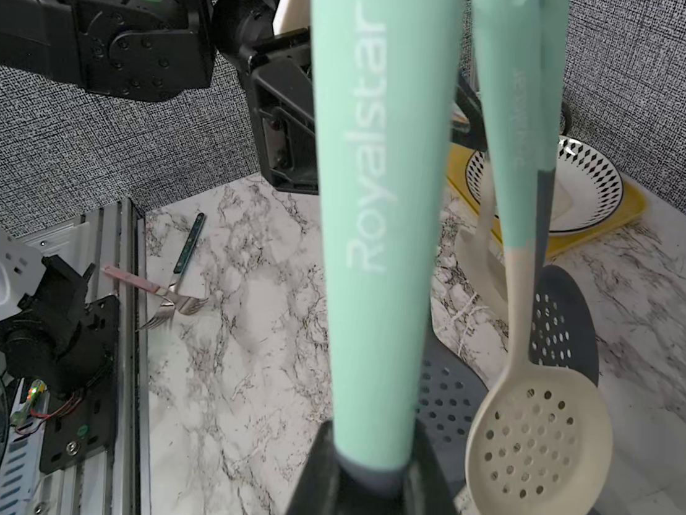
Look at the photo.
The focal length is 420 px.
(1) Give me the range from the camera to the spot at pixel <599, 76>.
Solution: 60.9 cm
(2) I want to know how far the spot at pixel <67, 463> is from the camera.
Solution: 47.5 cm
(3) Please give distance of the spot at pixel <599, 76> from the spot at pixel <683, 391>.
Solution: 44.7 cm
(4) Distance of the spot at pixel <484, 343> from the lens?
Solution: 47.9 cm
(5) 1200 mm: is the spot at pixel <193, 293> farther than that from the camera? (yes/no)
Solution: no
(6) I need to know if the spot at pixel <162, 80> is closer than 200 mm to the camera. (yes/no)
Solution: no
